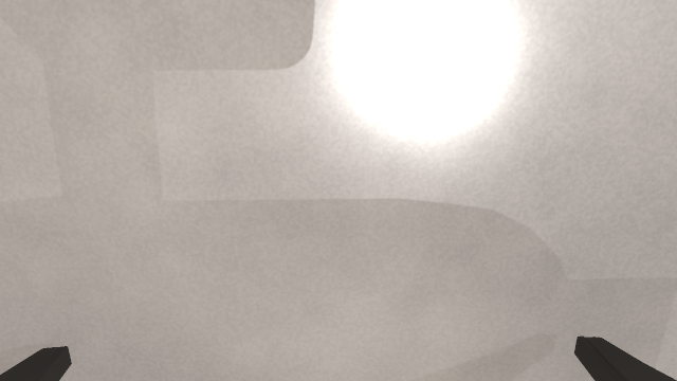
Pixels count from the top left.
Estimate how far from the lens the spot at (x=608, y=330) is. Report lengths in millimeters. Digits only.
105

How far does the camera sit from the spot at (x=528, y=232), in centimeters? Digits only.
9.6

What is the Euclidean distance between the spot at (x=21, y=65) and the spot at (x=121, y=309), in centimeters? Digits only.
5.0

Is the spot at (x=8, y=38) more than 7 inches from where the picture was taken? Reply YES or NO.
NO.

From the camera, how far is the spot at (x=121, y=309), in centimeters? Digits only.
9.9

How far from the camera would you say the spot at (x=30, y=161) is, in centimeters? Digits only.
8.8

